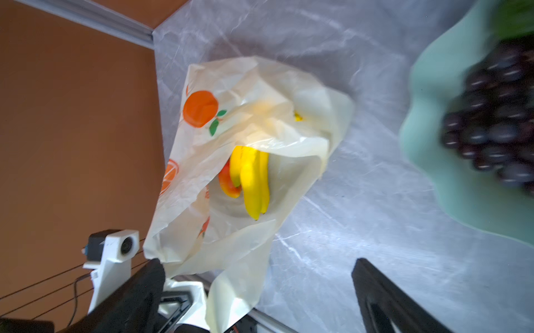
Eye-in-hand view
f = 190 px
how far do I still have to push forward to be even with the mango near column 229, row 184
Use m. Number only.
0.265
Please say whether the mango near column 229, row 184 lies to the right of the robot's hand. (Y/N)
N
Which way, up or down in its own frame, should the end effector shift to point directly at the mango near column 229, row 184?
down
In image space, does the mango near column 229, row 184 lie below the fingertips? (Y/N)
N
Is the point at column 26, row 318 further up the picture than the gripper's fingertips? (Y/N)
N
